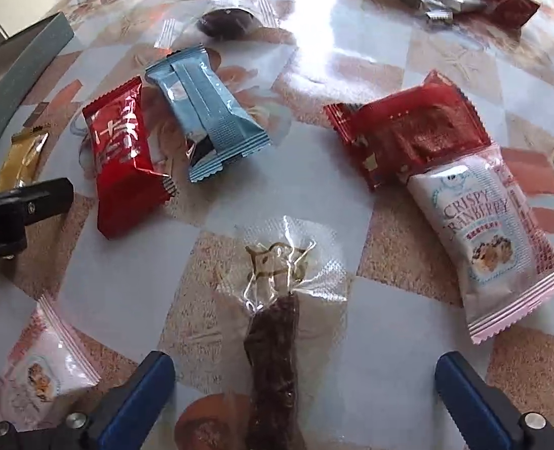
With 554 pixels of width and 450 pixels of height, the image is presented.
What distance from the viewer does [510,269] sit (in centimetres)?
9.9

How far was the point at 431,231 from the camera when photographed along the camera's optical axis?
12.3 cm

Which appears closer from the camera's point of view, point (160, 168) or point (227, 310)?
point (227, 310)

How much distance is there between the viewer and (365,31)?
182 millimetres

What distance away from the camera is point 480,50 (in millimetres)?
173

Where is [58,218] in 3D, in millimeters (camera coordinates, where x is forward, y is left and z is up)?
(140, 118, 7)

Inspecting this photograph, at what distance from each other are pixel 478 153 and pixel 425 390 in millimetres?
104

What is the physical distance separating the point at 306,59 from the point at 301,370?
0.166 metres

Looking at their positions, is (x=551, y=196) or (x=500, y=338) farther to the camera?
(x=551, y=196)

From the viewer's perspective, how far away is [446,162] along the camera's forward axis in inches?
4.73

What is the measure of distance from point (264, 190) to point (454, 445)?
13.4 cm

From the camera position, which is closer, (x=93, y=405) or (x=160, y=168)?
(x=93, y=405)

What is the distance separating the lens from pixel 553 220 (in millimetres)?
117

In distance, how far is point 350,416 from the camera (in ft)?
0.318

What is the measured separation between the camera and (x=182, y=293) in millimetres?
120

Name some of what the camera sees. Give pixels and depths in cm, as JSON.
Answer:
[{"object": "pink-white packet", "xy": [42, 368], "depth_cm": 10.4}, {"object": "dark red packet", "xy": [406, 131], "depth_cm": 12.3}, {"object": "cranberry packet", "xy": [492, 242], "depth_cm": 10.3}]

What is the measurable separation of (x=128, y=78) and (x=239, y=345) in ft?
0.602

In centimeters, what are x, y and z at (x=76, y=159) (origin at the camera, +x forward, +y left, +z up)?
(15.6, 11.8, 4.2)
